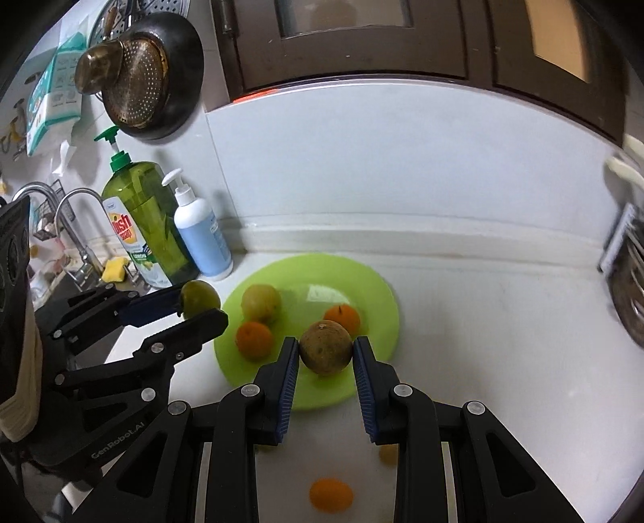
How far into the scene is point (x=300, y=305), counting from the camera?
31.6 centimeters
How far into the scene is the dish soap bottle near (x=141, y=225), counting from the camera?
27.7 centimeters
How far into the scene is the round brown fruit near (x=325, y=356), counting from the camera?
11.2 centimeters
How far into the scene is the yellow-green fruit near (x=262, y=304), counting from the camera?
27.3 centimeters
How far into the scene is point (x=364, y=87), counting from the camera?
22.4 centimeters
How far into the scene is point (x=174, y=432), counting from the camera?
5.2 centimeters
